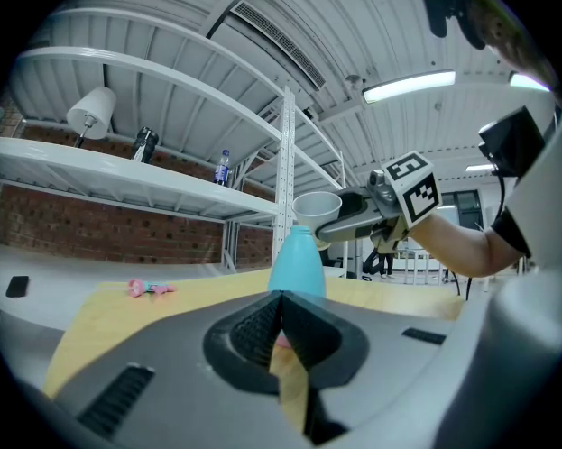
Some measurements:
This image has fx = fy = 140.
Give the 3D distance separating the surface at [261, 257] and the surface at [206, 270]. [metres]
0.647 m
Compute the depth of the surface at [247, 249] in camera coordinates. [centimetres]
123.3 cm
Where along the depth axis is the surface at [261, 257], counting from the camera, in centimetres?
134.2 cm
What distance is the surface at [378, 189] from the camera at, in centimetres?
17.6 cm
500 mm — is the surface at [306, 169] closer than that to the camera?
No
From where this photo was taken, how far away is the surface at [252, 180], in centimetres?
123.4 cm
